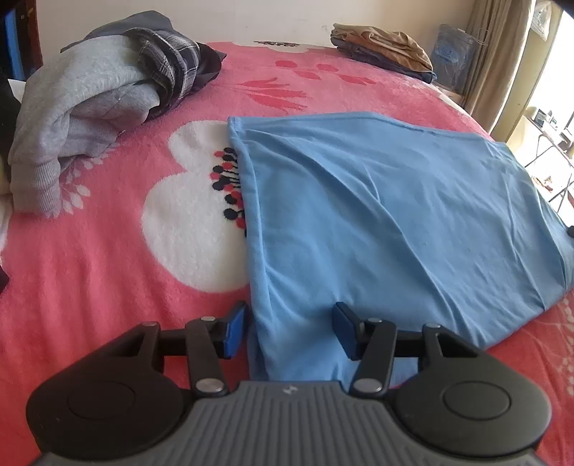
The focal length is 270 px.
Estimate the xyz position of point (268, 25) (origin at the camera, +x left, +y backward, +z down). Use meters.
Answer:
(0.103, -1.035, -1.141)

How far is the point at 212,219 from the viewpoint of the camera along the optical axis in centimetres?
19.0

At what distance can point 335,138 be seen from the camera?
25.8cm

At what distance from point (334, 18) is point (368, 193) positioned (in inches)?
56.44

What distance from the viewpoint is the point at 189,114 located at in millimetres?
277

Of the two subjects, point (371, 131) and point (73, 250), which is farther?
point (371, 131)

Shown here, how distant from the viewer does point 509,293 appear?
0.18 metres

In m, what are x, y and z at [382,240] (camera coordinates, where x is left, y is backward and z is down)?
(-0.070, -0.192, -0.004)

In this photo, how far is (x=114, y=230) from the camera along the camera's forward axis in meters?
0.17

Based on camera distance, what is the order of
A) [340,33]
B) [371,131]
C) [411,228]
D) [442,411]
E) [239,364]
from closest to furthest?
[442,411] → [239,364] → [411,228] → [371,131] → [340,33]

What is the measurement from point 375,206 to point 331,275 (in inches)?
2.92

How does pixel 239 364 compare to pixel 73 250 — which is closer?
pixel 239 364

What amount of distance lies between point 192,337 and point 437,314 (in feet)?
0.52

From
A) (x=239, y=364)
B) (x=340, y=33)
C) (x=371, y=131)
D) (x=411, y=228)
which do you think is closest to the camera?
(x=239, y=364)

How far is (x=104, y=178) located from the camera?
7.93 inches

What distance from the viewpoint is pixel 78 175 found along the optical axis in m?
0.20

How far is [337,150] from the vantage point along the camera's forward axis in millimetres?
247

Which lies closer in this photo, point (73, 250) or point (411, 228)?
point (73, 250)

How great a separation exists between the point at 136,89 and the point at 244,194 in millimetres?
161

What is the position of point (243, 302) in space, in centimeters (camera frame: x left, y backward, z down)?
(2.6, -14.8, 3.3)

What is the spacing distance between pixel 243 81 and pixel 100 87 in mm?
256

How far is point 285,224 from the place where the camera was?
18.6cm

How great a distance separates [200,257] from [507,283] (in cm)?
26.2
